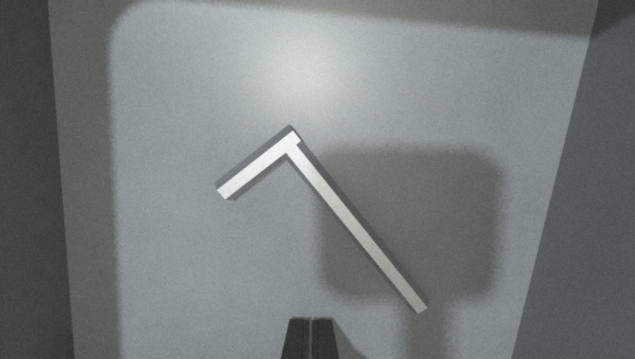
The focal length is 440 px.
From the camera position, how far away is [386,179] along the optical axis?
120 mm

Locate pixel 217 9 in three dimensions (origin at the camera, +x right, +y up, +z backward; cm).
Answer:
(-2.4, 4.1, -10.6)

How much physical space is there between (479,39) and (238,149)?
6.7 cm

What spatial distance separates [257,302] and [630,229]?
9.4 cm

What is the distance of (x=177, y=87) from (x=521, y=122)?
0.090 metres

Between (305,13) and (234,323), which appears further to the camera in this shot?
(234,323)

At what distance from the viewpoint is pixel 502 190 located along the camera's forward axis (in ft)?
0.399

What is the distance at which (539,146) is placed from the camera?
11.9 cm

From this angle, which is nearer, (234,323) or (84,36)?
(84,36)

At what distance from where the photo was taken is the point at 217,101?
112 mm

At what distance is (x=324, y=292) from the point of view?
129 mm

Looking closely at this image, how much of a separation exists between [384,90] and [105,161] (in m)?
0.075

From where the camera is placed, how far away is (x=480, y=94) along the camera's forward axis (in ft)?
0.374

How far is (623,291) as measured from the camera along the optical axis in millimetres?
94

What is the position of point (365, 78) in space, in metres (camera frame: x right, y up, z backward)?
(0.012, 0.026, -0.112)

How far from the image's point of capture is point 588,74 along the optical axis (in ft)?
0.364
